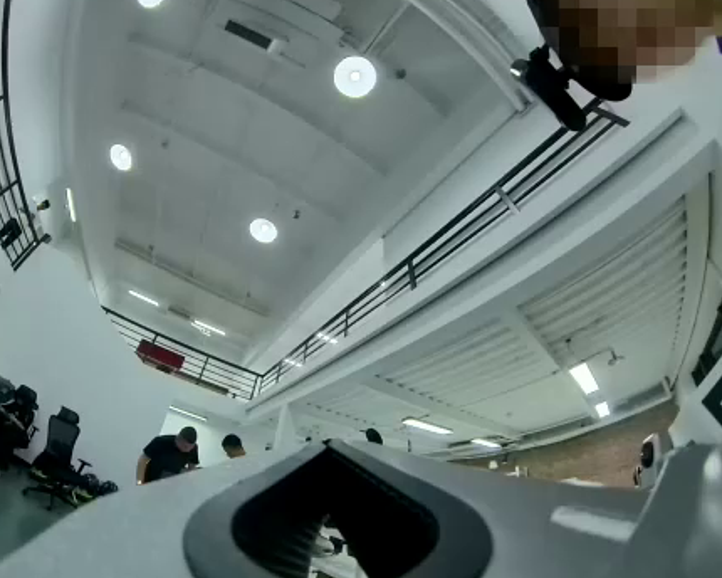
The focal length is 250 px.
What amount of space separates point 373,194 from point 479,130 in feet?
7.044

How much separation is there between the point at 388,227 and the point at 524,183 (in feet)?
7.695

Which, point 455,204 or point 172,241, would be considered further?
point 172,241

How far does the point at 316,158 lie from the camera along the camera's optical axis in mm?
4423

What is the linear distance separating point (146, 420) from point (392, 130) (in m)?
6.259

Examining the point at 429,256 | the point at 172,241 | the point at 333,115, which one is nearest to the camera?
the point at 429,256

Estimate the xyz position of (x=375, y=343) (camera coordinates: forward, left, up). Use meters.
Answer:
(2.539, -0.152, -0.549)

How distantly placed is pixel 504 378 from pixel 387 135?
13.794ft

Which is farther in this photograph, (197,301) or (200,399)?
(197,301)

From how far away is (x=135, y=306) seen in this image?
270.24 inches

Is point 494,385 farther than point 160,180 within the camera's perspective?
No

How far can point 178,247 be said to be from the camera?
5.648 m

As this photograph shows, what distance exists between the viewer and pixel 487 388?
11.073ft

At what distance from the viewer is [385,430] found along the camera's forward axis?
5357 millimetres

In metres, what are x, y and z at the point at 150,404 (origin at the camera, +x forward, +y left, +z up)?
(2.929, 3.317, -1.787)

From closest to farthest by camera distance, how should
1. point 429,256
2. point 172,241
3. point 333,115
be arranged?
point 429,256 → point 333,115 → point 172,241

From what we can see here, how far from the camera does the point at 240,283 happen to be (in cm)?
658.6

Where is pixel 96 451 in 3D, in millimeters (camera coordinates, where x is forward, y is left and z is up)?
(1948, 3655, -2217)

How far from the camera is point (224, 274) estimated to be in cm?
634.8

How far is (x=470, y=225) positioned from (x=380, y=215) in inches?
74.46

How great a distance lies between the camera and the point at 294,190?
4.832 metres

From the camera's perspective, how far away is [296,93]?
11.873 feet

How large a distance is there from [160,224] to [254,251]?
2559 mm
